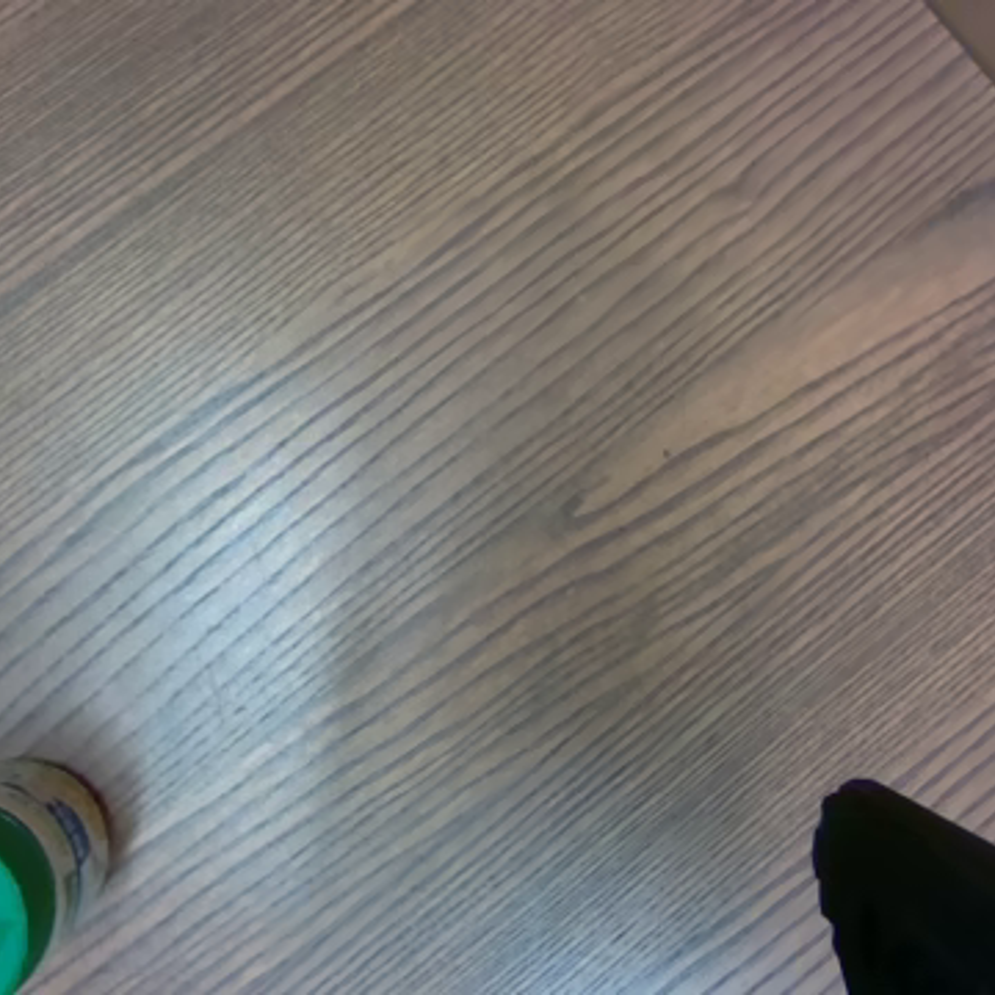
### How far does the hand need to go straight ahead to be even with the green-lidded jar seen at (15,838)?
0.133 m.

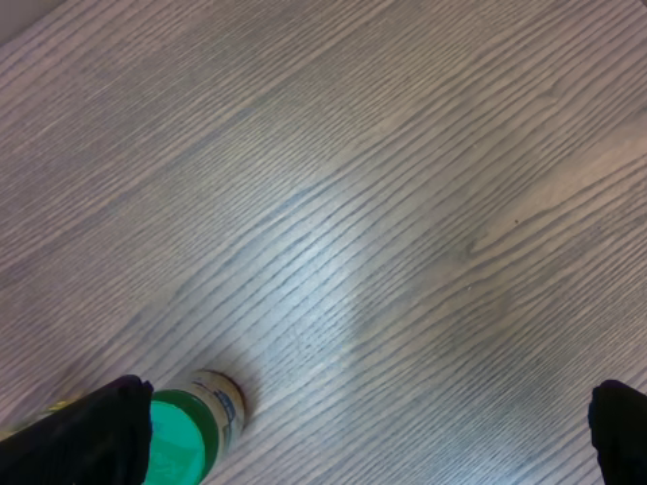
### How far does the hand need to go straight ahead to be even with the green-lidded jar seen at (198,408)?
0.133 m.

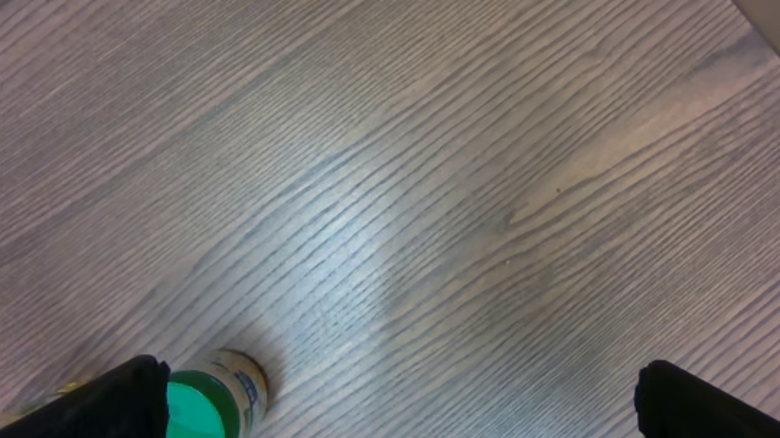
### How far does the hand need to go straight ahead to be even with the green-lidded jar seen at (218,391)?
0.133 m.

